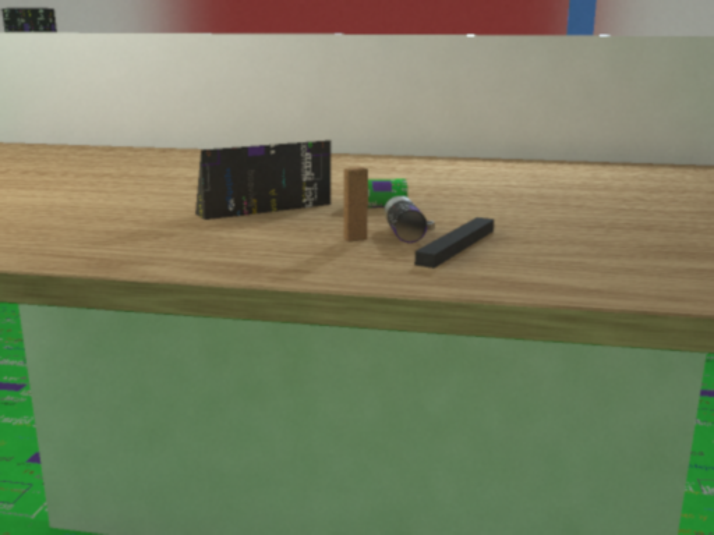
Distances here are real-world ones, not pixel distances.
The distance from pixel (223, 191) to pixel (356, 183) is 17.2 centimetres.
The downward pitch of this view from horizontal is 18 deg.
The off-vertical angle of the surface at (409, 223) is 0 deg.
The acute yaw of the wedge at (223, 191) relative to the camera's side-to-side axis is 30 deg.
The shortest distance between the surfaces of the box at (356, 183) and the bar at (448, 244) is 7.6 centimetres.
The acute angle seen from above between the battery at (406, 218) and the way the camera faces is 7 deg.
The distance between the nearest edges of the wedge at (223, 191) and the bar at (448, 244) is 18.9 centimetres.
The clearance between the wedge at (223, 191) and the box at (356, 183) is 14.1 centimetres.
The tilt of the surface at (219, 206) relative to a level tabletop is 90 deg.
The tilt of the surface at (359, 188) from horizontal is 90 deg.
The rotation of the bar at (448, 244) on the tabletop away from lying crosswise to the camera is 60 deg.
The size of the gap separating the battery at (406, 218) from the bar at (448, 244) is 2.2 centimetres.
